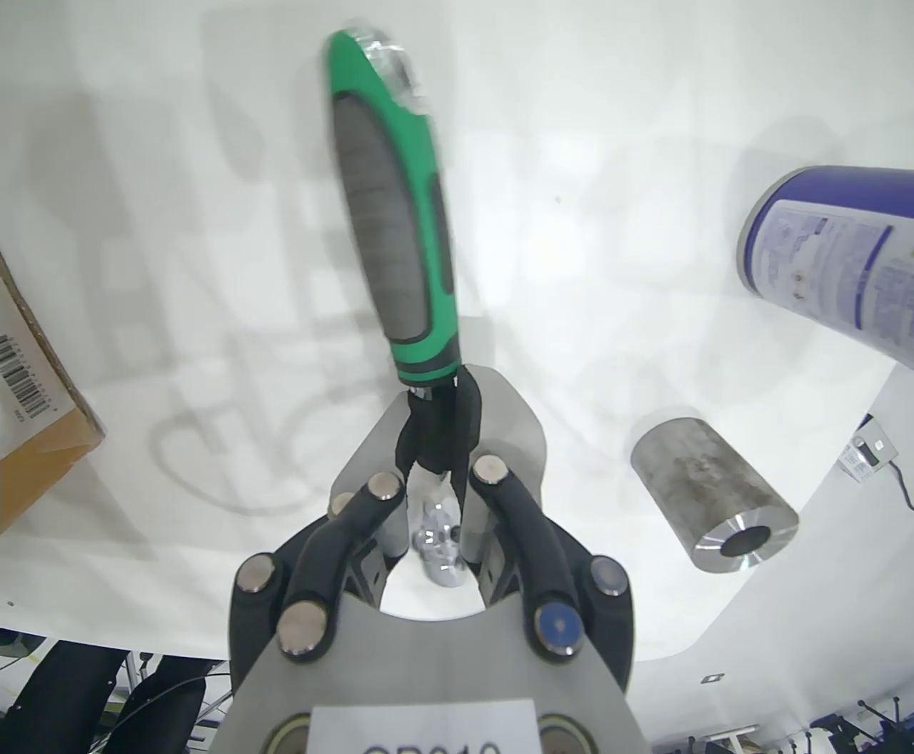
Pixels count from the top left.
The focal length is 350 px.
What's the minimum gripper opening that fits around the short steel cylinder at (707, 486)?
Close to 1.5 inches.
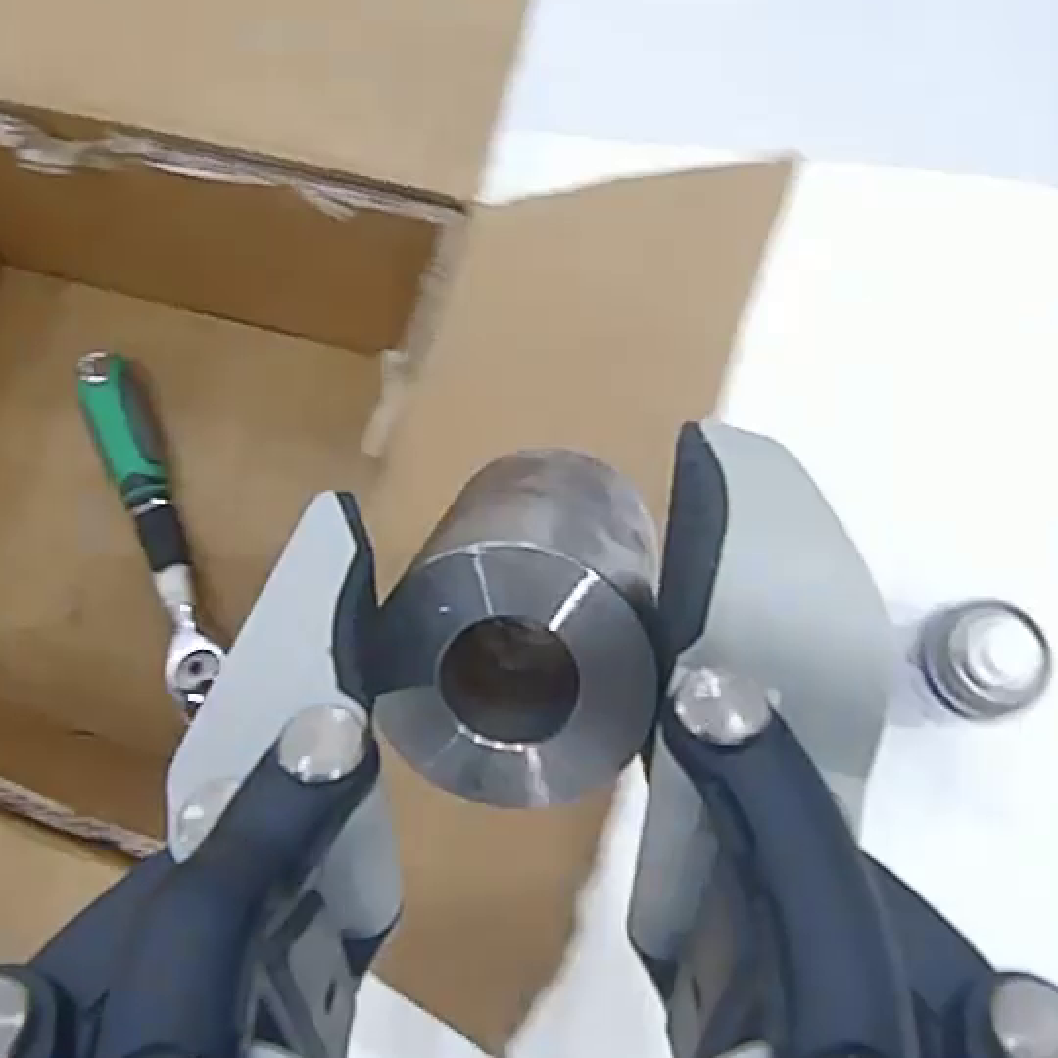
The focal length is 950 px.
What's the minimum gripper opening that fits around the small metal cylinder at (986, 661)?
Close to 1.8 inches.
